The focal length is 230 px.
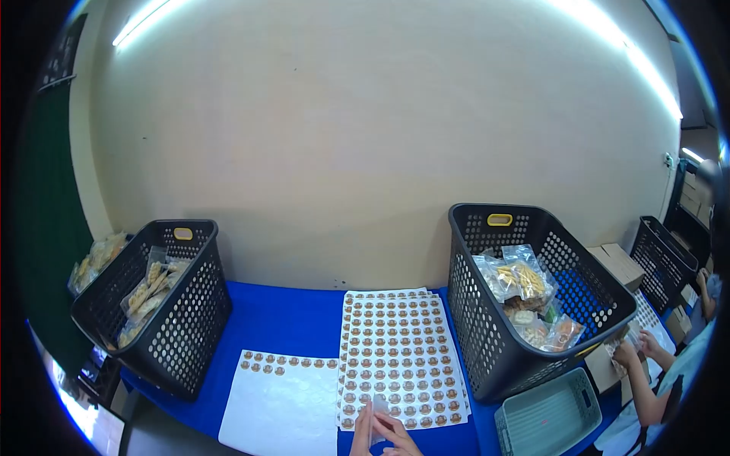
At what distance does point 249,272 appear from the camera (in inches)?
32.50

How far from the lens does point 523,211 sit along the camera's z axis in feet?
2.236

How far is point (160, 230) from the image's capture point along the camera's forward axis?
63.6 centimetres

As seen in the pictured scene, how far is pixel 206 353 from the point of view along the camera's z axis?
48.2 centimetres

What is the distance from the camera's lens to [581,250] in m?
0.492

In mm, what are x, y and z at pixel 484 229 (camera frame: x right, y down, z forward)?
(376, 28, 713)

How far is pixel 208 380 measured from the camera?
454 millimetres

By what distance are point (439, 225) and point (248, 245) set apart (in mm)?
677

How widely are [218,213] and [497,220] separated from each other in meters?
0.970

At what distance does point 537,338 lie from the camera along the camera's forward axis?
0.470 metres

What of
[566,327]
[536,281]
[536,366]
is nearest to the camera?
[536,366]

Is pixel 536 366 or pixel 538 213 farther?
pixel 538 213

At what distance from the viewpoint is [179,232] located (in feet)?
2.066

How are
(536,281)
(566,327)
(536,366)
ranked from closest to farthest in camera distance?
(536,366), (566,327), (536,281)

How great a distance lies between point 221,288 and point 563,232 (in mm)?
1147

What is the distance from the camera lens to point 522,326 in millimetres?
493

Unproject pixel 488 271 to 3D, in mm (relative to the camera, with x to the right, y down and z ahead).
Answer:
(377, 162, 672)

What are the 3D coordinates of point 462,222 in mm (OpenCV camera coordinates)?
(287, 4, 696)

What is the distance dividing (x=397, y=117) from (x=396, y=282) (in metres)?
0.562

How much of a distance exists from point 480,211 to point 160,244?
1187 mm

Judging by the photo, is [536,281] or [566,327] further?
[536,281]

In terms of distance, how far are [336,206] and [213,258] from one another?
42.7 centimetres
